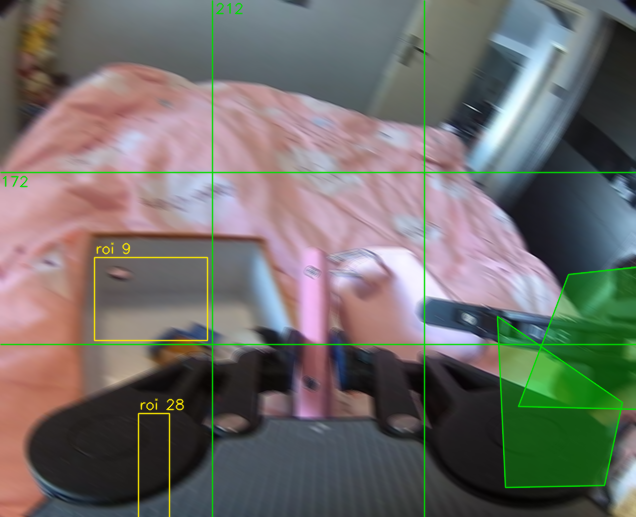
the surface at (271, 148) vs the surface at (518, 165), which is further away The surface at (518, 165)
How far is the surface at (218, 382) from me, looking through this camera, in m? 0.086 m
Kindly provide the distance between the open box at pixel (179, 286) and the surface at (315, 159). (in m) 0.481 m
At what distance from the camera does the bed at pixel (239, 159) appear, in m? 0.521 m
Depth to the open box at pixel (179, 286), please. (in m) 0.369 m
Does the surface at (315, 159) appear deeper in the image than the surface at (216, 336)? Yes
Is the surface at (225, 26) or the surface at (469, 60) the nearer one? The surface at (225, 26)
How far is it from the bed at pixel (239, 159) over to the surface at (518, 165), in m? 2.018 m
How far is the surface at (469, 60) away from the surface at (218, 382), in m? 2.770 m
